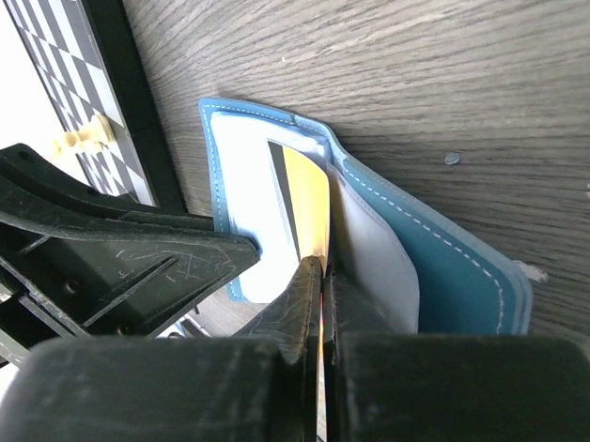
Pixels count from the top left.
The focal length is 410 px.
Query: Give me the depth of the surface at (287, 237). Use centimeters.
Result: 17.9 centimeters
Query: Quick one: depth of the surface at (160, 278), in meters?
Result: 0.189 meters
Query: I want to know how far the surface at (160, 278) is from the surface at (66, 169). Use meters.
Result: 0.513 meters
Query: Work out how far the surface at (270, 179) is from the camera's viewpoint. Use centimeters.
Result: 17.1 centimeters
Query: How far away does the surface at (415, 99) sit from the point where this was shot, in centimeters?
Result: 9.7 centimeters
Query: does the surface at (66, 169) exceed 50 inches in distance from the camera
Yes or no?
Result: no
